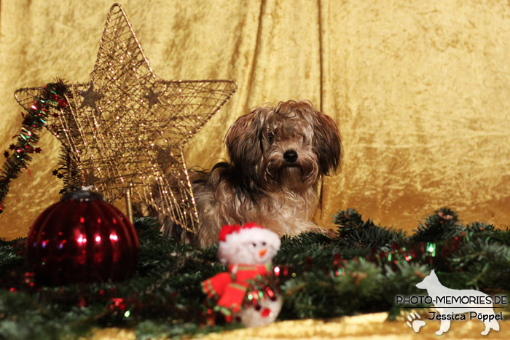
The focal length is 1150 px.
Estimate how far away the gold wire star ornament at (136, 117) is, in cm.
153.0
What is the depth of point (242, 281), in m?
1.334
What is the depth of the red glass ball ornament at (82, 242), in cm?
135.5
